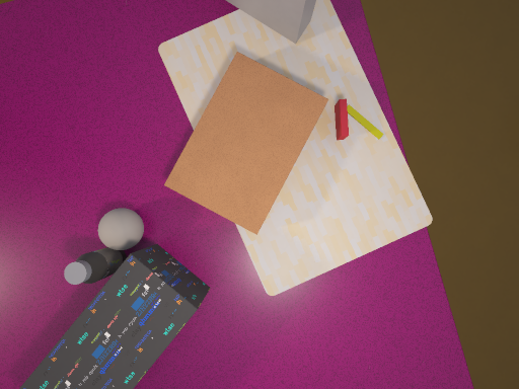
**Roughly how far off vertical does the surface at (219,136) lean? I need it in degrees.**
90

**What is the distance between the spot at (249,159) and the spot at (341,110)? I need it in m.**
0.168

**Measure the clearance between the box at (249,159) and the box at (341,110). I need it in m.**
0.021

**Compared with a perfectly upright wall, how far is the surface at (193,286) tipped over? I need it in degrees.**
0

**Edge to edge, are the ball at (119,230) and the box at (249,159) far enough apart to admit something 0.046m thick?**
yes

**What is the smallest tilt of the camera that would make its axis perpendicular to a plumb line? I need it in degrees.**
88

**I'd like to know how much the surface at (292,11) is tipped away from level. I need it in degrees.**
90

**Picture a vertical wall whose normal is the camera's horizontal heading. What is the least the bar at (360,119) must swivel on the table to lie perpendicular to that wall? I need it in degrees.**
49

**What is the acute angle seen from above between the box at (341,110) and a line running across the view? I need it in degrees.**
87

